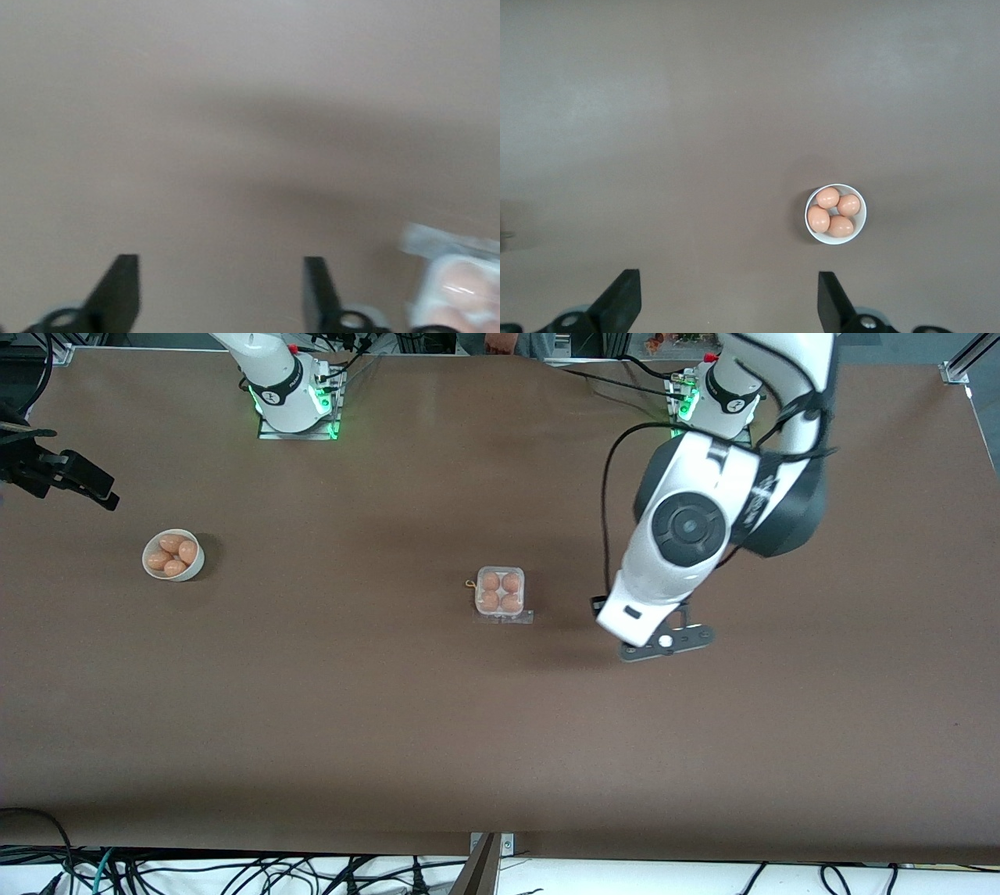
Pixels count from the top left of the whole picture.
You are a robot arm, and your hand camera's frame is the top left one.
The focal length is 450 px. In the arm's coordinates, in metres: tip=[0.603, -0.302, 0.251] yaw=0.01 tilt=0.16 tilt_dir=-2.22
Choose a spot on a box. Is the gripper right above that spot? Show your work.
Box: at (485, 292)
Going straight down, the gripper lands at: (265, 114)
Gap right in the image: about 0.200 m
Gap up in the image: about -0.155 m
Image right, in the arm's axes = (cos(yaw), sin(yaw)) = (cos(0.01), sin(0.01)) = (1.000, 0.010)
Image up, in the arm's axes = (-sin(yaw), cos(yaw)) = (-0.010, 1.000)
Move = gap right * image right + gap up * image up = 0.200 * (1.000, 0.010) + (-0.155) * (-0.010, 1.000) = (0.202, -0.153) m
Target = tip + move = (0.603, -0.302) + (0.202, -0.153) = (0.805, -0.455) m
Length of the move = sqrt(0.202^2 + (-0.153)^2) = 0.253 m
Lined up (within 0.02 m)? 0.253 >= 0.02, so no
